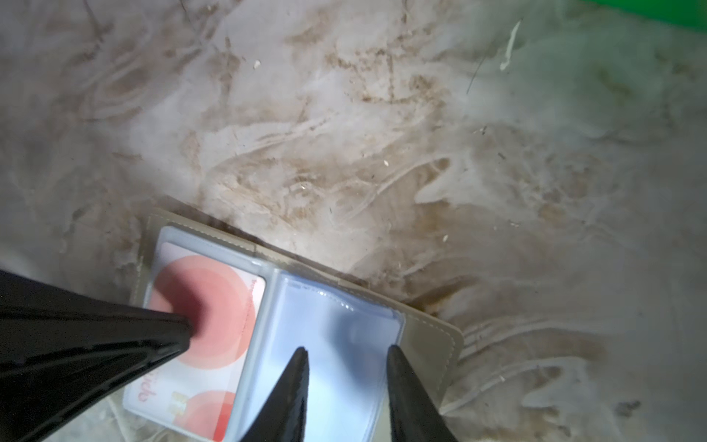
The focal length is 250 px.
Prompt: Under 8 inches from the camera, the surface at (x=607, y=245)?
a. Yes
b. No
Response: a

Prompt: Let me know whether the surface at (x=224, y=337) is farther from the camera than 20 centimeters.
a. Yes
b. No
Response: b

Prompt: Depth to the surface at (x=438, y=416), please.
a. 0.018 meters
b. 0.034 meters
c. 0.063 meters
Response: c

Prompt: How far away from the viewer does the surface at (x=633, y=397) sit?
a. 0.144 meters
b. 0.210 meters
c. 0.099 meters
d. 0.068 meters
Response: c

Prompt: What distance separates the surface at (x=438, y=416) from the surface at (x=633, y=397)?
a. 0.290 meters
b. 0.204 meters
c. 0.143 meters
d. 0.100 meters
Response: d

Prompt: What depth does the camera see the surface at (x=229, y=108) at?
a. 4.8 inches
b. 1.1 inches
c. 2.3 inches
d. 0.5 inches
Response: a

